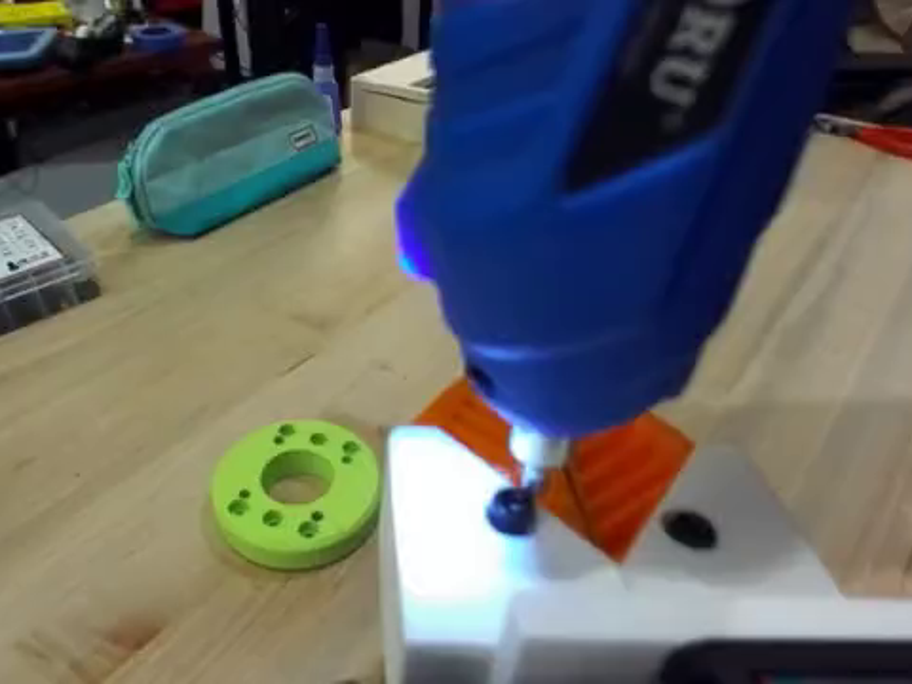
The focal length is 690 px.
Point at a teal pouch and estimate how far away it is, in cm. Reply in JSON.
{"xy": [240, 145], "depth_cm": 63.5}
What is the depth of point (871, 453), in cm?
39.7
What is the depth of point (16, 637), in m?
0.315
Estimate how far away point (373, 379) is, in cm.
45.5
